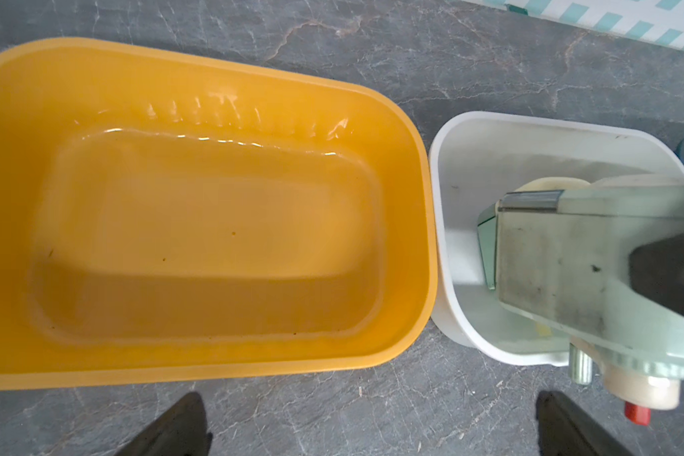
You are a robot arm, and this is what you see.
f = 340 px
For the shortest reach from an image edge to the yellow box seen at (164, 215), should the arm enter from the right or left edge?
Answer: left
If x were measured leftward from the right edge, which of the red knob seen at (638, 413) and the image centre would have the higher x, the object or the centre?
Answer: the centre
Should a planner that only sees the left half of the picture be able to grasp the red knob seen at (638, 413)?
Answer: no
